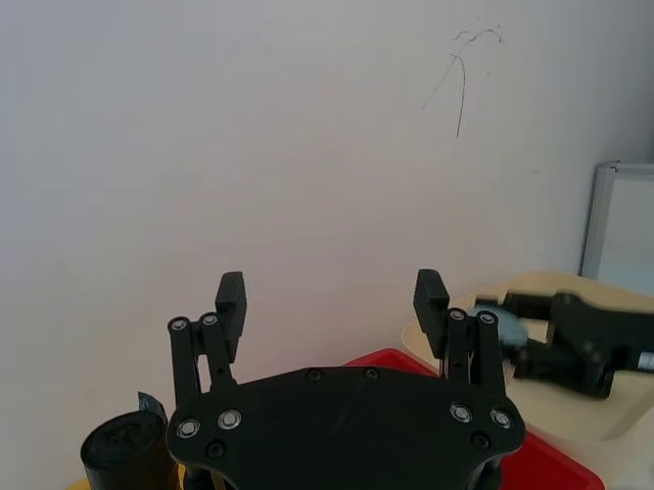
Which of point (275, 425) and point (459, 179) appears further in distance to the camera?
point (459, 179)

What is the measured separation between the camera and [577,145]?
2.336 feet

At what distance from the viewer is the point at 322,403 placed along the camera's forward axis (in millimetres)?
112

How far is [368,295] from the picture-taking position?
53.8 cm

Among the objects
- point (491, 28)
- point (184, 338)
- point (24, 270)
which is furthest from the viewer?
point (491, 28)

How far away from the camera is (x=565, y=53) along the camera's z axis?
63.4cm

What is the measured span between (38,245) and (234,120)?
0.198 meters

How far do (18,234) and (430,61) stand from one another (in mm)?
468

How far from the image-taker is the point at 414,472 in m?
0.095

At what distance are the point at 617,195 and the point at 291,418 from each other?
0.810 meters

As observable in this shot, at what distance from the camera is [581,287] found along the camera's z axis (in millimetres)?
612

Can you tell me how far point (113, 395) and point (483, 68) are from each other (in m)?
0.592

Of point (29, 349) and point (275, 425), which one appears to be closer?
point (275, 425)

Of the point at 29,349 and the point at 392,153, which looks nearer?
the point at 29,349

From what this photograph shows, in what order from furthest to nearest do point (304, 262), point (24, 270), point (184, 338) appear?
point (304, 262) → point (24, 270) → point (184, 338)

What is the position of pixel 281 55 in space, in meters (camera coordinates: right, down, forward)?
(-0.046, -0.181, 0.395)

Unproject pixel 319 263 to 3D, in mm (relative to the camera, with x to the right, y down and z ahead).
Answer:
(-11, 30, 481)

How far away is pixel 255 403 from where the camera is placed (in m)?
0.112

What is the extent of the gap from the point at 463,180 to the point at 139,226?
0.433 meters

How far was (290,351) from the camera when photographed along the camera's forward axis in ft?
1.592

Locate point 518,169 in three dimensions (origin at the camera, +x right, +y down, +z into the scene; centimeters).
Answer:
(30.5, -11.1, 64.3)

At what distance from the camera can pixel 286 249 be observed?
0.451 meters

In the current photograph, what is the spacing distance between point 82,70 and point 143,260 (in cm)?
16.4
